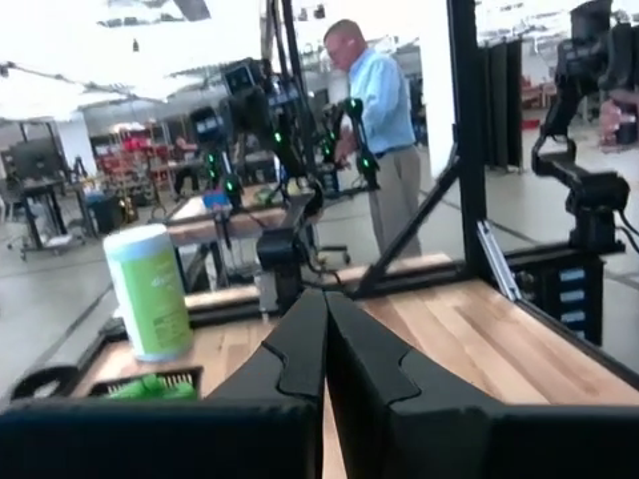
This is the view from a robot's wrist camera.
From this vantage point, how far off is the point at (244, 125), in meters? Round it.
0.66 m from the camera.
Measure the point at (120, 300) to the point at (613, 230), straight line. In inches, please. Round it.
Around 36 in, point to point.
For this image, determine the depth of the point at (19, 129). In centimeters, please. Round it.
That's 521 cm.
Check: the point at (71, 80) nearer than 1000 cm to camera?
Yes
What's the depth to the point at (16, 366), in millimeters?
It's 2642 mm away.
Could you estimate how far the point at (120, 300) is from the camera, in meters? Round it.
It's 0.69 m away.
